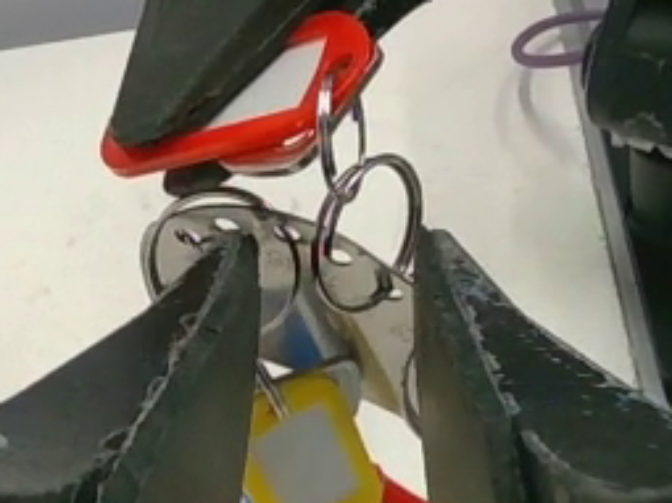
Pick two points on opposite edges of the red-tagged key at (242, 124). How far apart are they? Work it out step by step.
True size ≈ 3.5 cm
Opposite edges: (163, 170), (375, 47)
Size in pixels = √((375 − 163)² + (170 − 47)²) = 245 px
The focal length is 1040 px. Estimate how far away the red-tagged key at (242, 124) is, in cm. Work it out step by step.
Depth = focal length × true size / size in pixels = 1040 × 3.5 / 245 = 14.9 cm
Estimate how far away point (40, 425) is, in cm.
7.8
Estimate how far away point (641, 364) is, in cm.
47.4
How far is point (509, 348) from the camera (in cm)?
9.8
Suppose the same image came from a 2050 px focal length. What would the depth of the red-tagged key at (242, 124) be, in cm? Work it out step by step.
Depth = focal length × true size / size in pixels = 2050 × 3.5 / 245 = 29.3 cm
